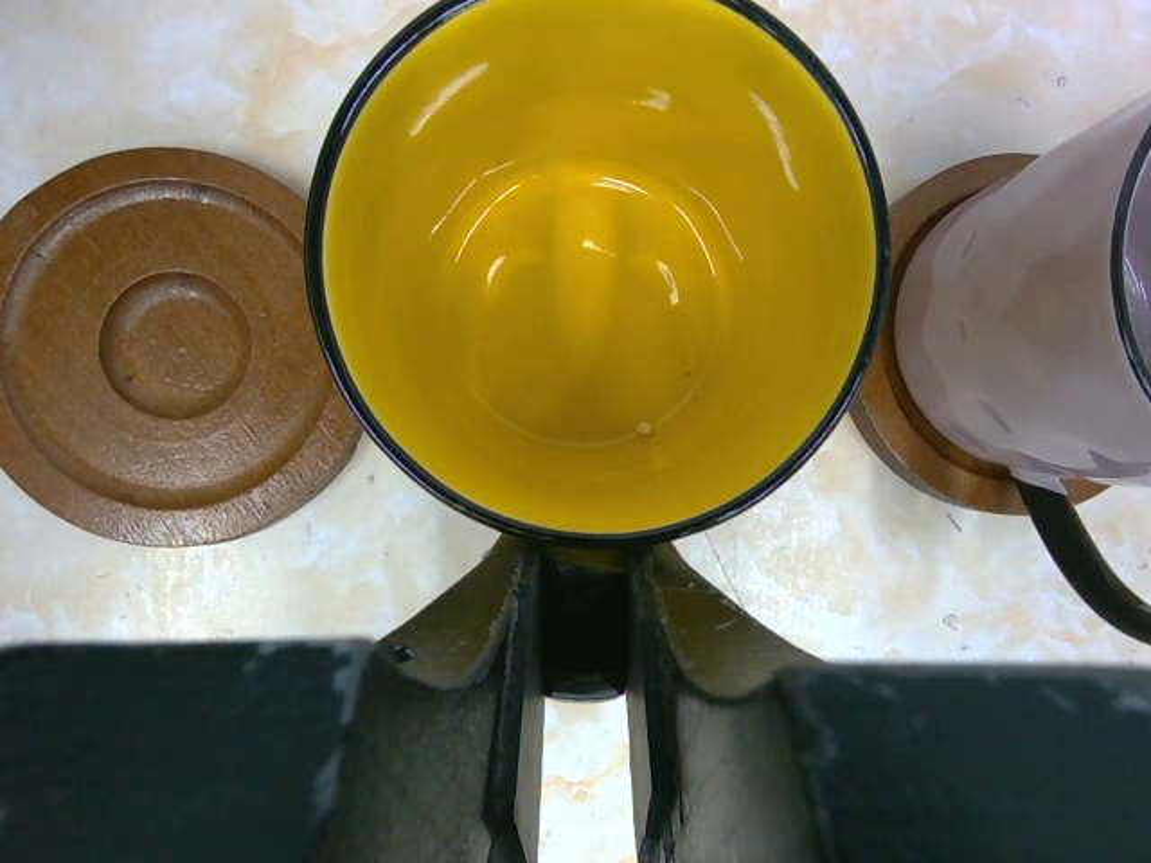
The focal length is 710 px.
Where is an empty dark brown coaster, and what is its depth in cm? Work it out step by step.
Position in the image: (171, 342)
Opposite edges: (179, 150), (179, 545)
Size in the image = 545 - 150 = 395 px
Real size: about 10.8 cm
Distance from the camera = focal length * real size / size in the image = 710 * 10.8 / 395 = 19.4 cm
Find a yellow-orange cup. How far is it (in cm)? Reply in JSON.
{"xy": [594, 268], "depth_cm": 14.4}
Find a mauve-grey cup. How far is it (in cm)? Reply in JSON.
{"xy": [1035, 306], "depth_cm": 14.5}
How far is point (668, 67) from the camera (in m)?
0.12
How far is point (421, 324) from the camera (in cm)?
13.0
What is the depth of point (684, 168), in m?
0.13
